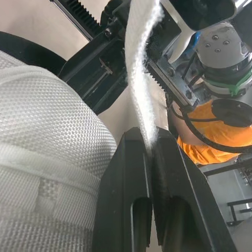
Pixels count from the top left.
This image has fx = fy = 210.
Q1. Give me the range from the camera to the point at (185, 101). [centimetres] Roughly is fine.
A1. Somewhere near 12 cm.

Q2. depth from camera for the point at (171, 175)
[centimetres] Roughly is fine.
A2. 6 cm or so.

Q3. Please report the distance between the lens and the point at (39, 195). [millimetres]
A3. Around 64 mm.

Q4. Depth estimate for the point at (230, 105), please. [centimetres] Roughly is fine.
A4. Around 26 cm.

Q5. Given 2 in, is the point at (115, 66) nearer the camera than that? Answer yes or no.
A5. No.

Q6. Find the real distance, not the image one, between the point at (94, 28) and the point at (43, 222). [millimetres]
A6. Somewhere around 113 mm.

